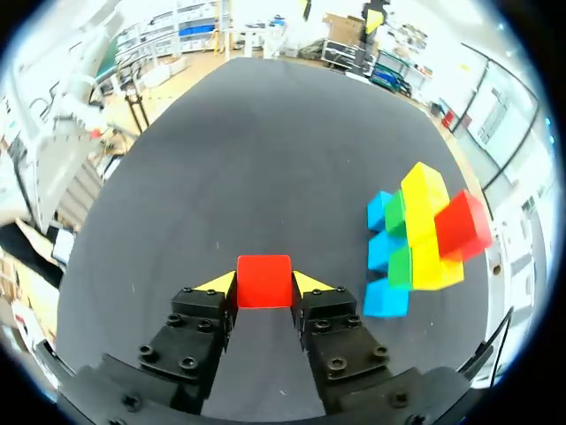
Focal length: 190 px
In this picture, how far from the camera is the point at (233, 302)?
9.0 cm.
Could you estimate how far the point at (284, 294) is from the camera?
9.7 cm.
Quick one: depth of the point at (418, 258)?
9.1 cm.
